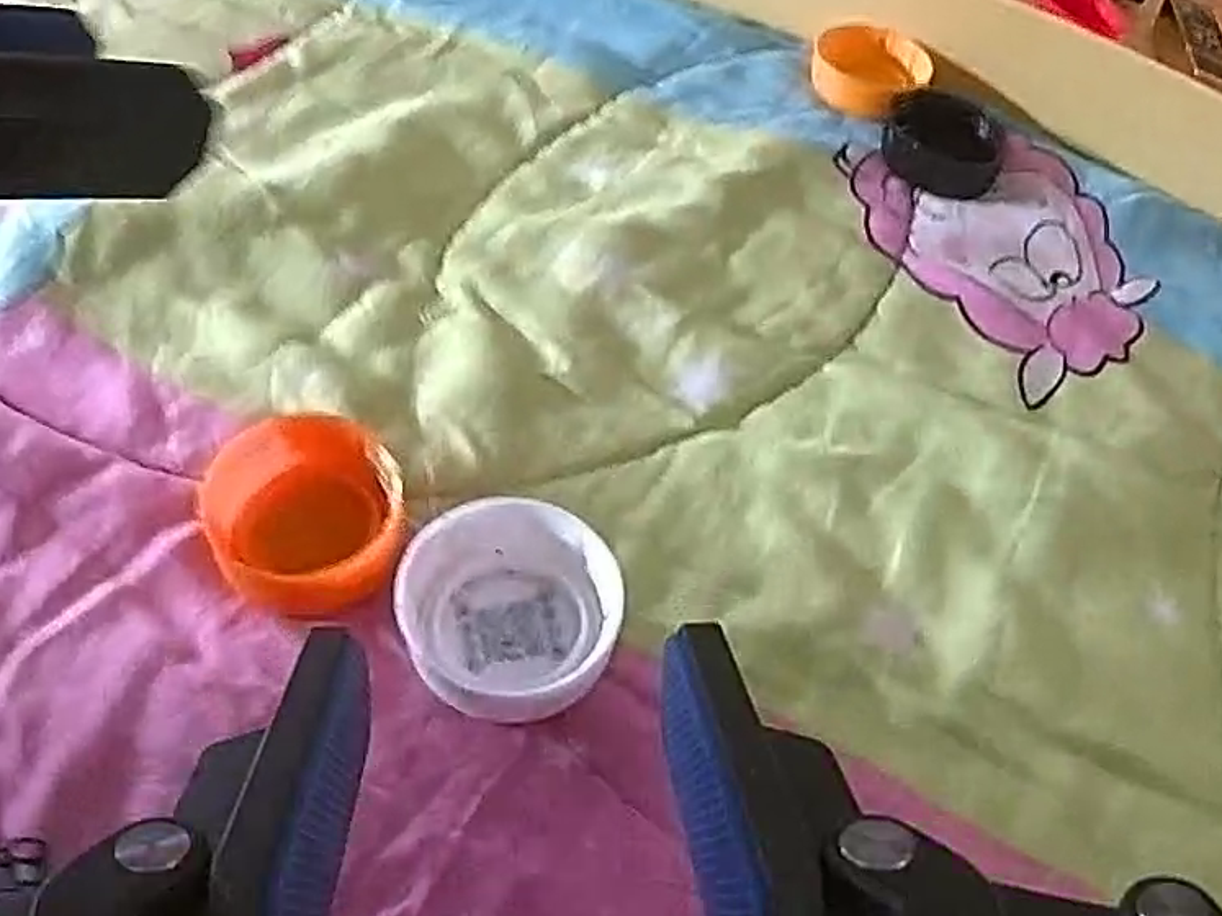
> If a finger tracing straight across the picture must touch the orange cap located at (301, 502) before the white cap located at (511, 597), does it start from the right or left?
left
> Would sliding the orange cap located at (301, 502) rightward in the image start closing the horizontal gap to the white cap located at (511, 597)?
yes
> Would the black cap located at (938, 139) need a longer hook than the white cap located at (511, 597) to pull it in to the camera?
yes
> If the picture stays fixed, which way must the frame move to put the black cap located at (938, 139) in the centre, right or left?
right
